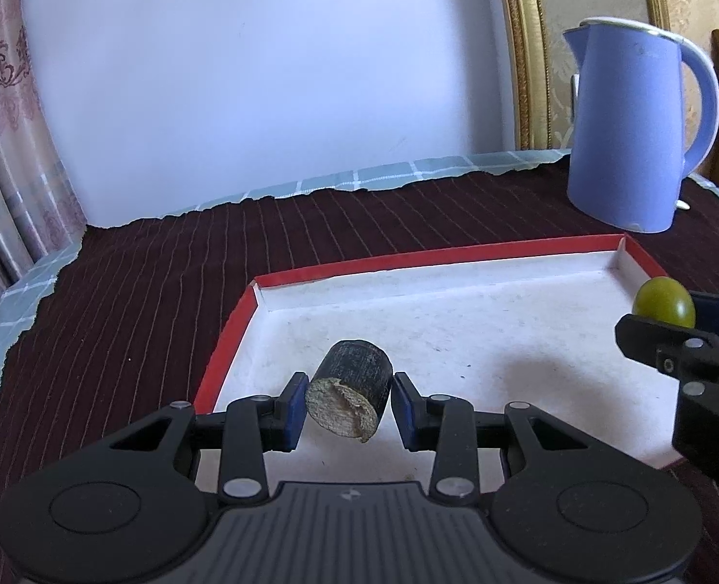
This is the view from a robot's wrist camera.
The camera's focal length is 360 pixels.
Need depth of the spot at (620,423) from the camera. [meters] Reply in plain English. The range from the camera to the spot at (620,423) is 0.158 m.
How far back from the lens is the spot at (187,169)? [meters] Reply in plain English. The camera's distance to the spot at (187,169) comes out to 0.801 m.
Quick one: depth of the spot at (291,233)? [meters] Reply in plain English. The camera depth at the spot at (291,233) is 0.403 m.
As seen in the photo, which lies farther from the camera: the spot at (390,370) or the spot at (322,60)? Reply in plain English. Measured from the camera, the farther of the spot at (390,370) and the spot at (322,60) is the spot at (322,60).
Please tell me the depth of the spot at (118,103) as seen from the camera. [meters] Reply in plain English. Looking through the camera, the spot at (118,103) is about 0.683 m away.
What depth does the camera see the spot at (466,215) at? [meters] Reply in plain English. From the viewpoint of this photo, the spot at (466,215) is 0.376 m away.
